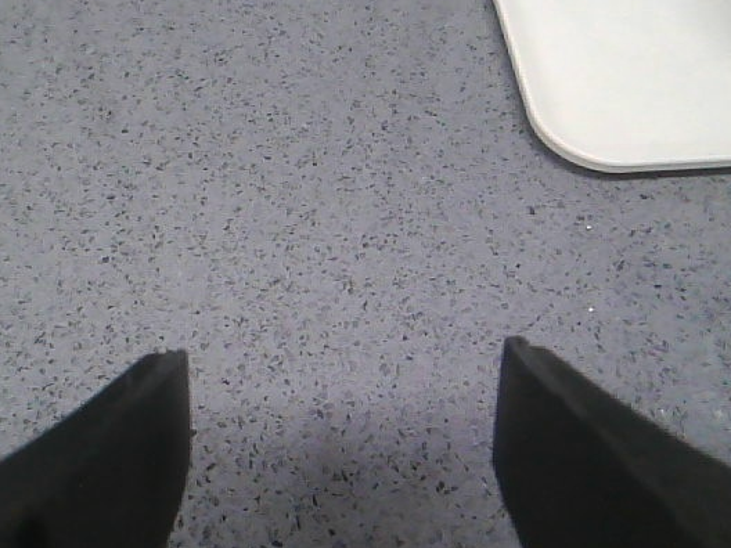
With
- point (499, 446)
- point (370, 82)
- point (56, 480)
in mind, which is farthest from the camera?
point (370, 82)

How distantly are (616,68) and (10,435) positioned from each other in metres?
0.30

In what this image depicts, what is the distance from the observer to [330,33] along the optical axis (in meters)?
0.33

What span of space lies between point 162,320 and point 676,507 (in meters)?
0.21

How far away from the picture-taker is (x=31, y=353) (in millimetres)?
242

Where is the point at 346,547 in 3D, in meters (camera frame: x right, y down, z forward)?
(-0.006, 0.086, 0.220)

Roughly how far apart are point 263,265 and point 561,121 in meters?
0.15

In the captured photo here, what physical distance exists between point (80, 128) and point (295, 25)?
0.372ft

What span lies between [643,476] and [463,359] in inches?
6.89

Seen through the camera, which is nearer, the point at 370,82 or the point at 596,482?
the point at 596,482

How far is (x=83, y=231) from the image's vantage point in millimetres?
266

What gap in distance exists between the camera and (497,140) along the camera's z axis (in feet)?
0.99

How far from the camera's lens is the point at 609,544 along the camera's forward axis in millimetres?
84

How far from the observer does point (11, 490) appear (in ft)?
0.24

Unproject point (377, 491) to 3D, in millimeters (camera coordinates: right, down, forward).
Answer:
(4, 71, 229)

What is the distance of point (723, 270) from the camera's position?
0.28 meters

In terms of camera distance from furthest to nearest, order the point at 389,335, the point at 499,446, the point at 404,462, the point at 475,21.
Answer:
the point at 475,21 > the point at 389,335 > the point at 404,462 > the point at 499,446

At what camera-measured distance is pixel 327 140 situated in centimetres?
29.6

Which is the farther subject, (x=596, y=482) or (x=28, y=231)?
(x=28, y=231)

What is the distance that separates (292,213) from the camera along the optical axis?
276 millimetres

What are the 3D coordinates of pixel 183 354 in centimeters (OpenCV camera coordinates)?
(-3.2, 1.4, 12.0)

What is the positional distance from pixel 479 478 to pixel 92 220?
0.18 metres

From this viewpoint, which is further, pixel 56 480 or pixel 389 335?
pixel 389 335
